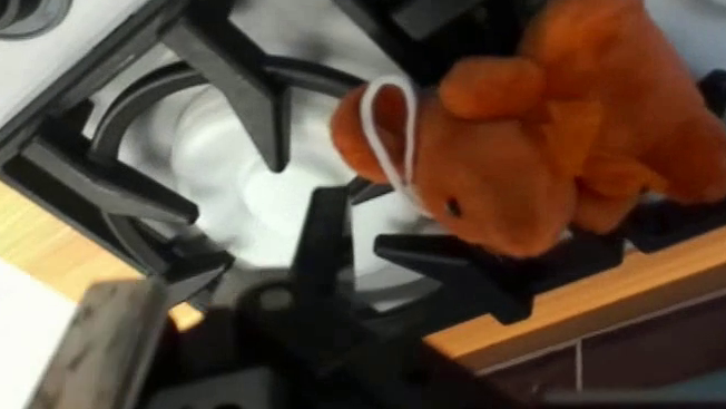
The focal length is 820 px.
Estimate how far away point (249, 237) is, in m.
0.248
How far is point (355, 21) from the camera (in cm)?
18.5
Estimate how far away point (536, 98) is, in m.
0.151
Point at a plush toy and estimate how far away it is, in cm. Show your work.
Location: (566, 127)
Edge pixels: (417, 204), (686, 69)
Span in the image = sqrt((686 - 417)**2 + (204 - 69)**2) = 301 px
Real span ~ 5.8 cm
Depth = focal length * real span / span in the image = 820 * 5.8 / 301 = 15.8 cm
